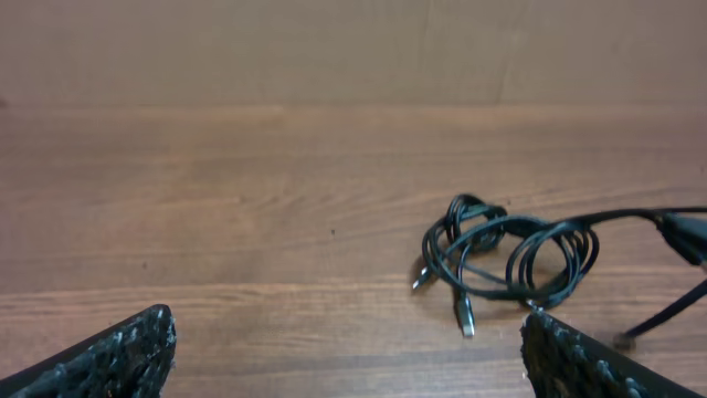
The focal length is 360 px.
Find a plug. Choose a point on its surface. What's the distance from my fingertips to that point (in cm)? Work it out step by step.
Where the fingertips would meet: pixel (351, 326), depth: about 9.5 cm
Plug: pixel (683, 230), depth: about 22.0 cm
Ahead = object depth - fingertip depth = 22.0 - 9.5 = 12.5 cm
Right of the fingertips: about 20.4 cm
Down from the fingertips: about -1.5 cm
Straight-line distance = sqrt(ahead^2 + right^2 + down^2) = sqrt(12.5^2 + 20.4^2 + (-1.5)^2) = 24.0 cm
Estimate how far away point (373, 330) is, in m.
0.275
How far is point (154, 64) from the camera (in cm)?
55.8
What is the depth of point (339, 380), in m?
0.244
